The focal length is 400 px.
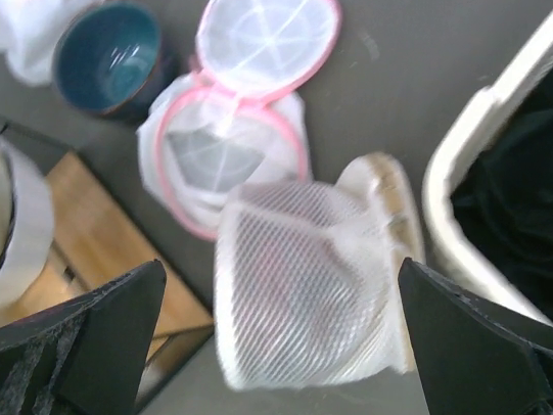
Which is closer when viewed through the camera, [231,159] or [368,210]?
[368,210]

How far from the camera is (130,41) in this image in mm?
493

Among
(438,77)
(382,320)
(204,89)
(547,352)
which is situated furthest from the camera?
(204,89)

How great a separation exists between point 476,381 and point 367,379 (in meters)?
0.303

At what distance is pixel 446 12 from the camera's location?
16.18 inches

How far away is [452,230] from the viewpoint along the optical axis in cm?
18.5

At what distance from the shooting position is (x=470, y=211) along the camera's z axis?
30.8 centimetres

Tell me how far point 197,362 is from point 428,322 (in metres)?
0.344

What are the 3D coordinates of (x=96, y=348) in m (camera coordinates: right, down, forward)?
(-0.043, 0.034, 0.097)

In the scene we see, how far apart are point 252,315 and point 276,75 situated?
0.275 meters

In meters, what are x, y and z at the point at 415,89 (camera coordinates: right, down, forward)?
(0.142, -0.120, 0.404)

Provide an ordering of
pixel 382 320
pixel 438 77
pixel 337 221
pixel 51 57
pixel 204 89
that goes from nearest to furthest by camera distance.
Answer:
pixel 382 320 < pixel 337 221 < pixel 438 77 < pixel 204 89 < pixel 51 57

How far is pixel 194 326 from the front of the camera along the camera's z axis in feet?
1.327

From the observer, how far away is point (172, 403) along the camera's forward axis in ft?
1.352

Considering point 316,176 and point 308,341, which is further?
point 316,176

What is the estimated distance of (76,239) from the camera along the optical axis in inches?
18.52

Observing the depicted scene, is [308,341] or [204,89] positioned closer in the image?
[308,341]

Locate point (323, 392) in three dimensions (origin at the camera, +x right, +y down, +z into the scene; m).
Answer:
(0.045, 0.174, 0.372)

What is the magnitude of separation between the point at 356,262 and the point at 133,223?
11.28 inches

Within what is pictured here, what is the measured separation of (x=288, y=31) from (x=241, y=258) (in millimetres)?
302

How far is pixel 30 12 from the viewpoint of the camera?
17.48 inches

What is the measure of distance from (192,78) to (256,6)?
4.57 inches

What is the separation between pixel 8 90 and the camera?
57.0 centimetres
